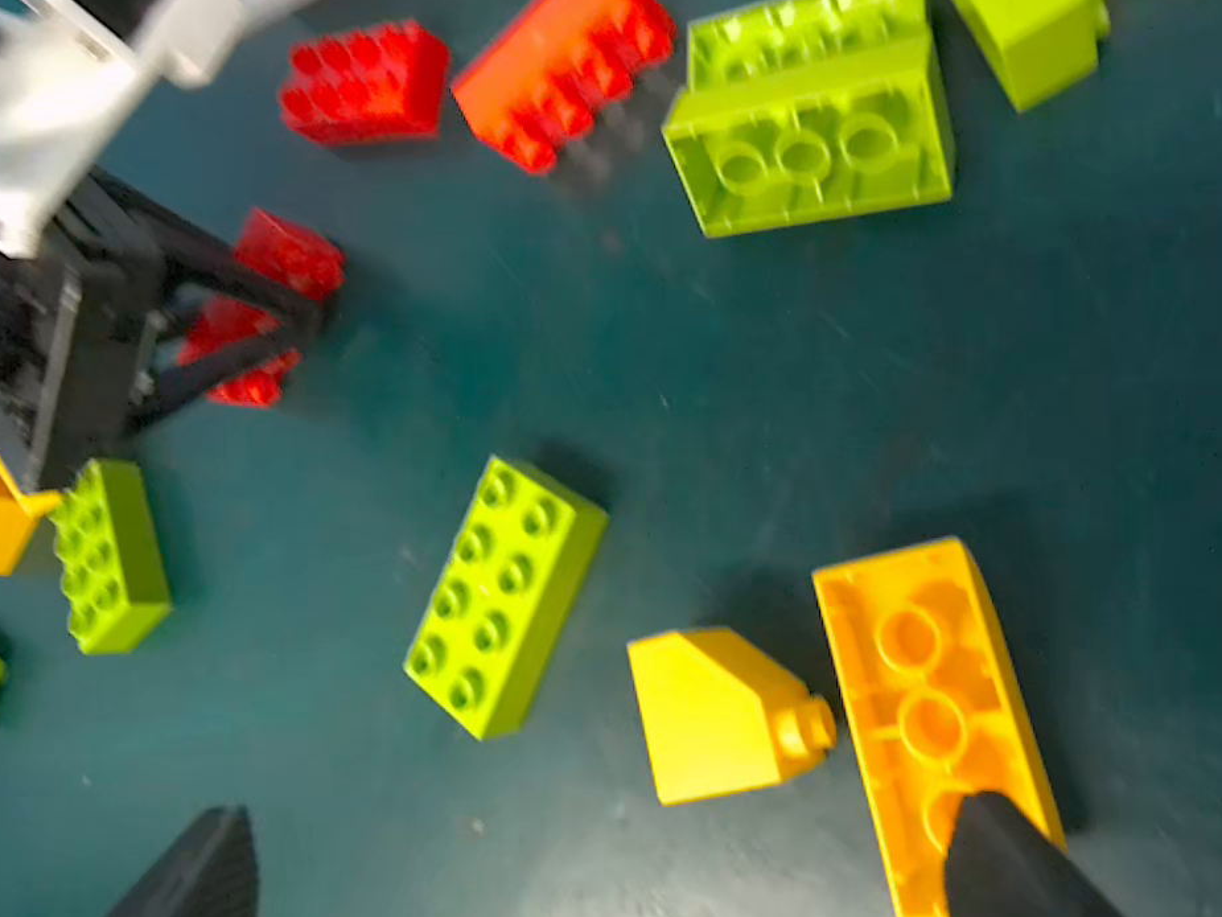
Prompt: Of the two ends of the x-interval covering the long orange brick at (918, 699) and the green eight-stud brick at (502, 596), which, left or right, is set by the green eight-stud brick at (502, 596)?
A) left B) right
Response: A

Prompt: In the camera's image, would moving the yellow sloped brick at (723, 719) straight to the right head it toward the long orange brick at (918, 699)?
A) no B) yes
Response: B

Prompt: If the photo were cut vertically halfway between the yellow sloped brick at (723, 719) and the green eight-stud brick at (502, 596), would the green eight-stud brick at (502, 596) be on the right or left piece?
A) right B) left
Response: B

